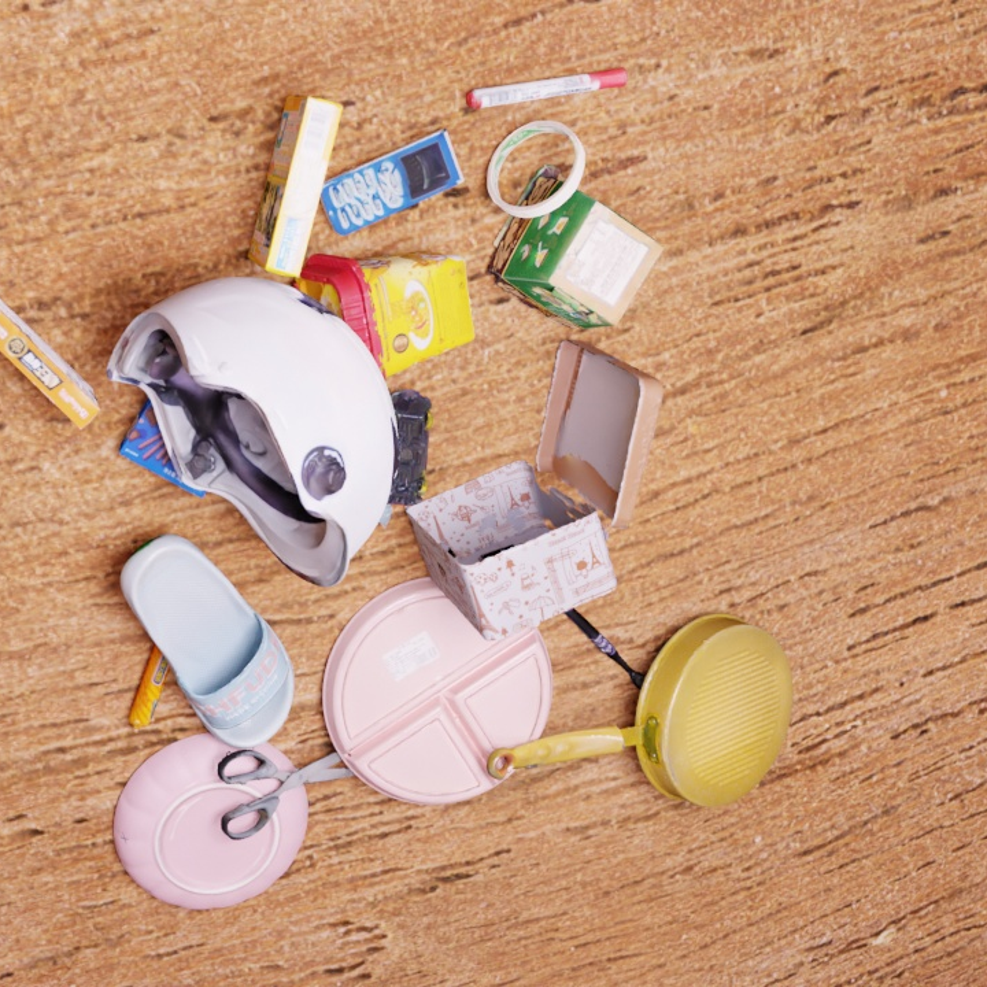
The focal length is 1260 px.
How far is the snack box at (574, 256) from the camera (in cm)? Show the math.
Edge pixels: (508, 216), (630, 303)
Real span ~ 13.0 cm
Span in the image = sqrt((630 - 508)**2 + (303 - 216)**2) = 150 px
Depth = focal length * real span / span in the image = 1260 * 13.0 / 150 = 109.2 cm
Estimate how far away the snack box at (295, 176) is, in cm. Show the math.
Edge pixels: (315, 97), (271, 274)
Real span ~ 14.9 cm
Span in the image = sqrt((315 - 271)**2 + (274 - 97)**2) = 182 px
Depth = focal length * real span / span in the image = 1260 * 14.9 / 182 = 103.2 cm
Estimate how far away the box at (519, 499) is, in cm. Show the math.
Edge pixels: (660, 383), (457, 605)
Real span ~ 26.7 cm
Span in the image = sqrt((660 - 457)**2 + (605 - 383)**2) = 301 px
Depth = focal length * real span / span in the image = 1260 * 26.7 / 301 = 111.8 cm
